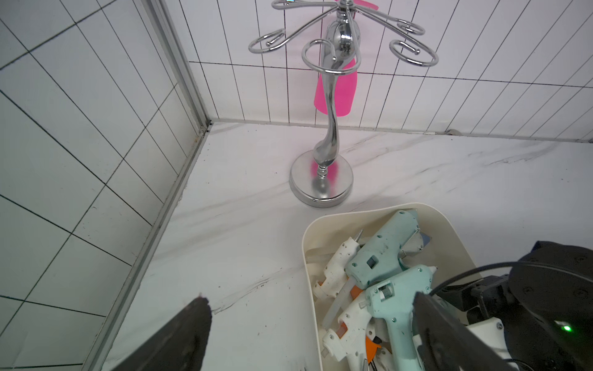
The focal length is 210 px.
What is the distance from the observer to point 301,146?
0.538 metres

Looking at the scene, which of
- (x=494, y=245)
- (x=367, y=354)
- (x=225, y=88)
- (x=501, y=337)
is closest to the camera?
(x=501, y=337)

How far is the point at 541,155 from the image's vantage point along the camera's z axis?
0.561m

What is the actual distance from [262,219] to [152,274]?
20.2 cm

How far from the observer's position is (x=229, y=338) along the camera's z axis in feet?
1.013

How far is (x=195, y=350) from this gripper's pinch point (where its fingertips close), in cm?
4.8

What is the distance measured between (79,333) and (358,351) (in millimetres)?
403

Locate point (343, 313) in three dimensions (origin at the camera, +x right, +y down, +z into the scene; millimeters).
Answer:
(49, 156, 273)

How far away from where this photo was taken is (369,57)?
0.459m

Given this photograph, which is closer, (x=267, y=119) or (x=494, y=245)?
(x=494, y=245)

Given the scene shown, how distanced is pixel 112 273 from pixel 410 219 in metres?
0.508

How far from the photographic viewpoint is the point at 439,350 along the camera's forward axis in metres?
0.076

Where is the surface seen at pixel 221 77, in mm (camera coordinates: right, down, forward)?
(-212, -254, 515)

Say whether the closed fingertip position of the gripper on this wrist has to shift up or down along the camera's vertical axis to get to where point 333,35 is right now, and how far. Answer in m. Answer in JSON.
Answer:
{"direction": "up", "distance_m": 0.226}

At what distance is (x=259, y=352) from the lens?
0.987 ft

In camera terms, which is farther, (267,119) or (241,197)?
(267,119)

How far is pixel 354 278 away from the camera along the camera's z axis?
0.964 feet

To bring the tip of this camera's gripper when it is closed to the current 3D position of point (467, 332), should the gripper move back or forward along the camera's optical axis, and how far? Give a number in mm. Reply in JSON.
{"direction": "back", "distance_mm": 26}

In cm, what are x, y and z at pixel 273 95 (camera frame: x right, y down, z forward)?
(-8.4, -22.0, 53.7)

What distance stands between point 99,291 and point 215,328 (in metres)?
0.203

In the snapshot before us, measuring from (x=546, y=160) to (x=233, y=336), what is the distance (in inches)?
32.76

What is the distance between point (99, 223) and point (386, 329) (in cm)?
46.4

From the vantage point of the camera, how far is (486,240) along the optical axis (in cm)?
41.4

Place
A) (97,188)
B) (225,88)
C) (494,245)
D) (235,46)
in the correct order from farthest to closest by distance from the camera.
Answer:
(225,88) → (235,46) → (494,245) → (97,188)

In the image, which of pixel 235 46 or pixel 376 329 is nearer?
pixel 376 329

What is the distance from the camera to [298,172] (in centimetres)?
46.3

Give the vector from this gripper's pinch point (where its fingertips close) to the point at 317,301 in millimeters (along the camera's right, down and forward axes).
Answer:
(18, 123, 240)
